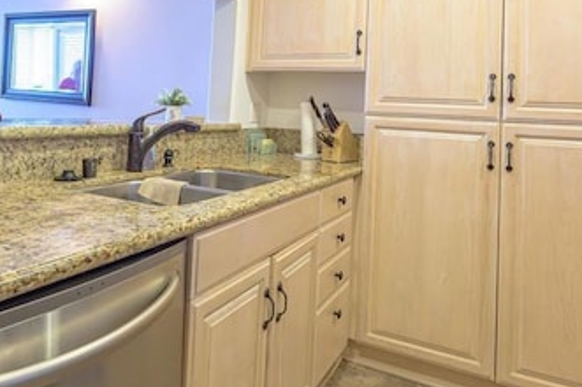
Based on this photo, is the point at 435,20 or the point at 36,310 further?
the point at 435,20

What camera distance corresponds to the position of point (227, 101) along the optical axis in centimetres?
250

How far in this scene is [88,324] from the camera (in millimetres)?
795

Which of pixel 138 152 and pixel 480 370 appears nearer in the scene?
pixel 138 152

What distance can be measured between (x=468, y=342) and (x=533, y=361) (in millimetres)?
236

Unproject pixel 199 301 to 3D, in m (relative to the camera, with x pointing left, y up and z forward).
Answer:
(0.22, -0.25, 1.15)

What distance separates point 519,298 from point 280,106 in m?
1.51

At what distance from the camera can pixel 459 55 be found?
6.99ft

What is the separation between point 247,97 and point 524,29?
4.31 ft

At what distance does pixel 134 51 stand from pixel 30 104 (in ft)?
3.33

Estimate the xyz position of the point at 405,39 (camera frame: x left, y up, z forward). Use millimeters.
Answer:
(-498, 692, 2217)

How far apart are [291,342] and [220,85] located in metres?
1.41

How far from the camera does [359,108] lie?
2.64m

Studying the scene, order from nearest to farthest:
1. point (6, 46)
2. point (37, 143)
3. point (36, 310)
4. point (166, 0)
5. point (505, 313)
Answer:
point (36, 310) → point (37, 143) → point (505, 313) → point (166, 0) → point (6, 46)

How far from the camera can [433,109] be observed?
219 cm

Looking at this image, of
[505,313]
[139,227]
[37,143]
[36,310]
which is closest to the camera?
[36,310]

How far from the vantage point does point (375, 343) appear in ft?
7.67

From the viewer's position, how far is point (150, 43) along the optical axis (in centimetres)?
297

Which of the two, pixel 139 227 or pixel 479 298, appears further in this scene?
pixel 479 298

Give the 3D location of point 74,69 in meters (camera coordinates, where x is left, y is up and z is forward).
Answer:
(1.50, 0.86, 3.19)

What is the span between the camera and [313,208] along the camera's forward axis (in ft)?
5.98

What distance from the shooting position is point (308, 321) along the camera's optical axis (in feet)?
6.01

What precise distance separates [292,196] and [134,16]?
207cm
